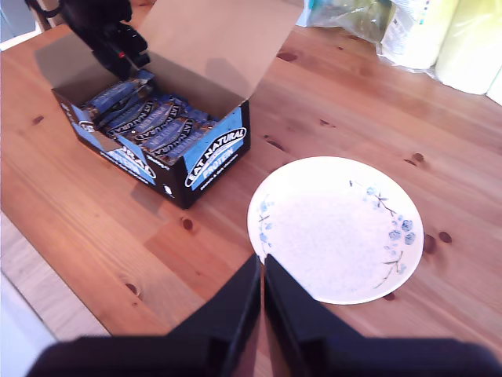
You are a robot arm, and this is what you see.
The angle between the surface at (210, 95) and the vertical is 3°.
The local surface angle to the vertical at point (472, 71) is 1°.
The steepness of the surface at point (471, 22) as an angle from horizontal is 88°.
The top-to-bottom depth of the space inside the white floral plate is 29 mm.
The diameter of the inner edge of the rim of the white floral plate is 177 mm.
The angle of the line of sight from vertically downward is 38°.
